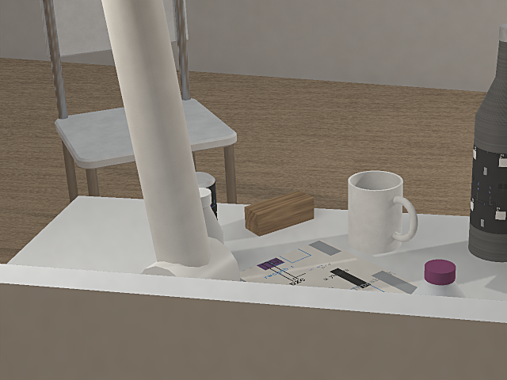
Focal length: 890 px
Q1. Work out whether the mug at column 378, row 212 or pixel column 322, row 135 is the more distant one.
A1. pixel column 322, row 135

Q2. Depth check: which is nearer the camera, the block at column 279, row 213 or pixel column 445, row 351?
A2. pixel column 445, row 351

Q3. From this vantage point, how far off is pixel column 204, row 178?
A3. approx. 43.6 in

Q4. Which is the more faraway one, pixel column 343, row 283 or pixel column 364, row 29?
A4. pixel column 364, row 29

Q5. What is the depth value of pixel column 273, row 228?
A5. approx. 49.8 in

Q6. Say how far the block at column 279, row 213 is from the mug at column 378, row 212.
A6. approx. 6.3 in

